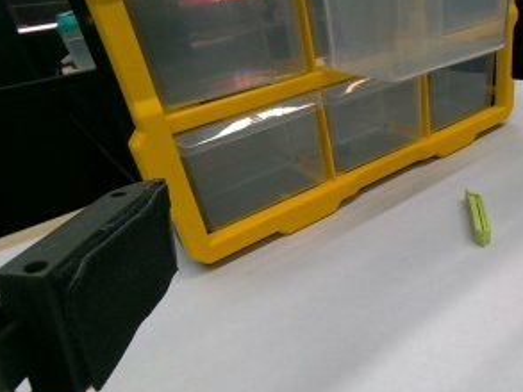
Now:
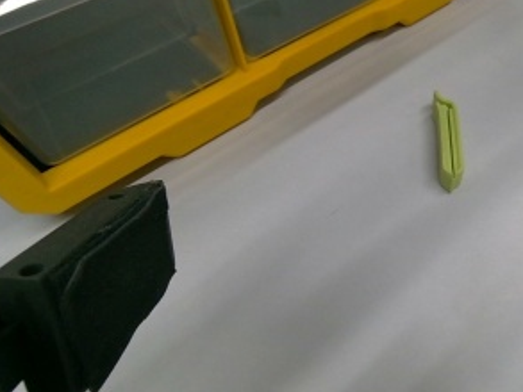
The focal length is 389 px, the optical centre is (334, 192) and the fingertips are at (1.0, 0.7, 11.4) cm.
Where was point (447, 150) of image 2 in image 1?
[477, 218]
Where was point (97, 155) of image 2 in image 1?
[239, 227]
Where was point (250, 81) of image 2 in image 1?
[337, 185]
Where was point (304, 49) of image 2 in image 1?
[372, 168]
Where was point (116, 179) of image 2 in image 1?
[246, 244]
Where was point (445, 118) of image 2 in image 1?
[474, 203]
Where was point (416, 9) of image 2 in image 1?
[447, 147]
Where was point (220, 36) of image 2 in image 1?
[320, 159]
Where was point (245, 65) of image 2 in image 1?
[334, 176]
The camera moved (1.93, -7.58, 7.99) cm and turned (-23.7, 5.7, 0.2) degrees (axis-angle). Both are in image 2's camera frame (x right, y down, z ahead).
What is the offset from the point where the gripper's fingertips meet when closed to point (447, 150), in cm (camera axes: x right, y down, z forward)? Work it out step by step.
In image 1: (477, 218)
Lens distortion: small
Corrected for the turn = (477, 218) rotated by (23.7, -5.7, -0.2) degrees = (441, 53)
Shift in y = 53 - 150 = -97 px
Pixels from centre = 53 - 192 = -139 px
Depth = (focal length * move down - pixels from centre * move ahead) / shift = (389 * (-7.58) - (-139) * 7.99) / (-97) = (-2948.62 - (-1110.61)) / (-97) = -1838.01 / (-97) = 18.9 cm
Right of the camera = (x - centre x) * depth / focal length = (447 - 334) * 18.9 / 389 = 5.5 cm
Down from the camera = (y - centre y) * depth / focal length = (150 - 192) * 18.9 / 389 = -2.0 cm
Offset = (right, down, depth) - fingertips = (5.5, -2.0, 18.9) - (1.0, 0.7, 11.4) = (4.5, -2.7, 7.5) cm
Between the fingers? no
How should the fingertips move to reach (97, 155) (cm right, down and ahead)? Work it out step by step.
In image 1: (239, 227)
Lens distortion: small
Corrected for the turn = (239, 227) rotated by (23.7, -5.7, -0.2) degrees = (190, 60)
Shift in y = 60 - 155 = -95 px
Pixels from centre = 60 - 192 = -132 px
Depth = (focal length * move down - pixels from centre * move ahead) / shift = (389 * (-7.58) - (-132) * 7.99) / (-95) = (-2948.62 - (-1054.68)) / (-95) = -1893.94 / (-95) = 19.9 cm
Right of the camera = (x - centre x) * depth / focal length = (97 - 334) * 19.9 / 389 = -12.1 cm
Down from the camera = (y - centre y) * depth / focal length = (155 - 192) * 19.9 / 389 = -1.9 cm
Offset = (right, down, depth) - fingertips = (-12.1, -1.9, 19.9) - (1.0, 0.7, 11.4) = (-13.1, -2.6, 8.5) cm
Between the fingers? no
